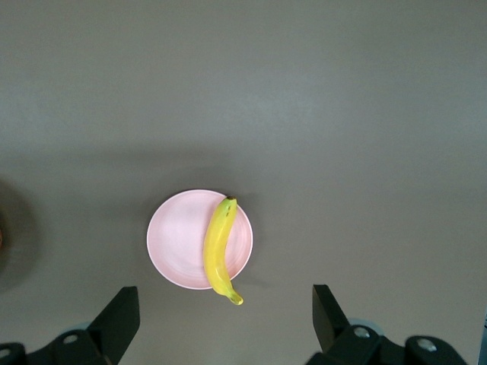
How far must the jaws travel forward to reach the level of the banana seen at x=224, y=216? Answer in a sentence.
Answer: The approach-axis offset between the TCP and the banana seen at x=224, y=216 is 0.354 m.
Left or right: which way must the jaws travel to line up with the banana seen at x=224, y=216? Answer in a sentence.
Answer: To line up with the banana seen at x=224, y=216, the gripper must shift left.
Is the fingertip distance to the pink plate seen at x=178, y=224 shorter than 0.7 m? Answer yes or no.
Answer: Yes
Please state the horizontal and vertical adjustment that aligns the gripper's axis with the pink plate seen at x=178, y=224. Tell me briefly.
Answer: You'd move 0.112 m left and 0.063 m down.
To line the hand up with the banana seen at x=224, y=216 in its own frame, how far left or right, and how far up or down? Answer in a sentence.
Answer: It's 0.023 m left and 0.039 m down in the gripper's frame.
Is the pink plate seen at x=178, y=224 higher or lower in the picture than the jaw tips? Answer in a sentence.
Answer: The pink plate seen at x=178, y=224 is higher in the picture.
